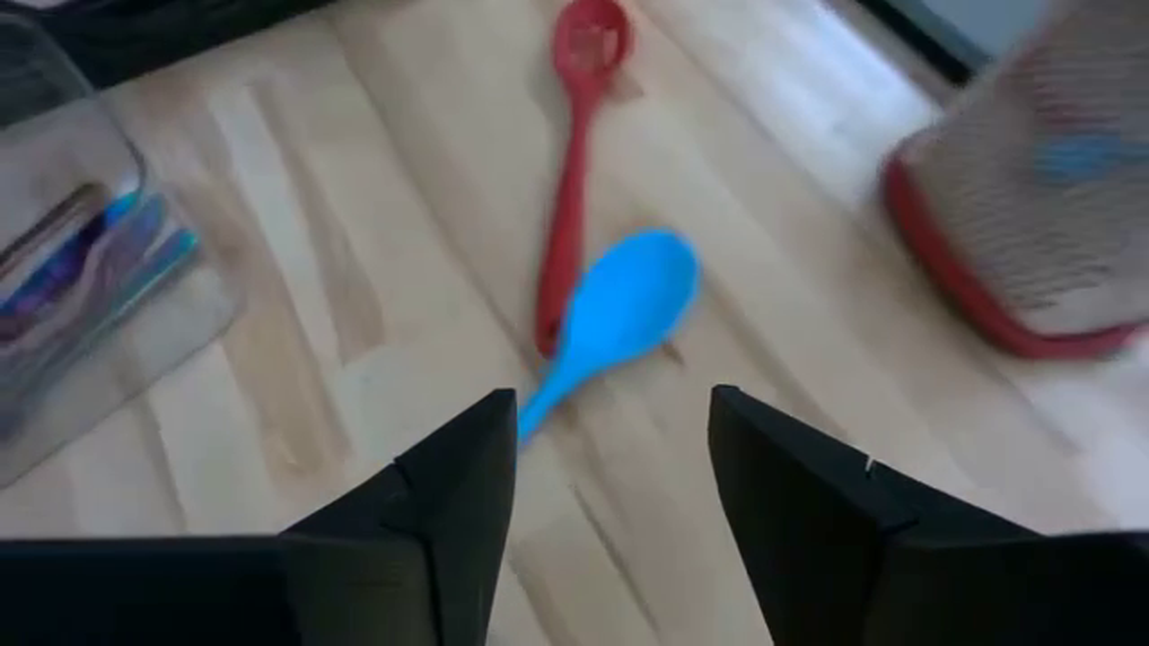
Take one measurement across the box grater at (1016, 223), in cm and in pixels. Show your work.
True size ≈ 15.2 cm
Opposite edges: (1016, 49), (1016, 352)
Size in pixels = 352 - 49 = 303 px
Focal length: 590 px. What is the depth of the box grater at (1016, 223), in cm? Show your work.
Depth = focal length · true size / size in pixels = 590 · 15.2 / 303 = 29.6 cm
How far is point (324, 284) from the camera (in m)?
0.343
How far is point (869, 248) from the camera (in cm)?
34.8
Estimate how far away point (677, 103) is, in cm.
39.6
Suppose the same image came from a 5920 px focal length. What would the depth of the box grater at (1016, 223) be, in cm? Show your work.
Depth = focal length · true size / size in pixels = 5920 · 15.2 / 303 = 297.0 cm
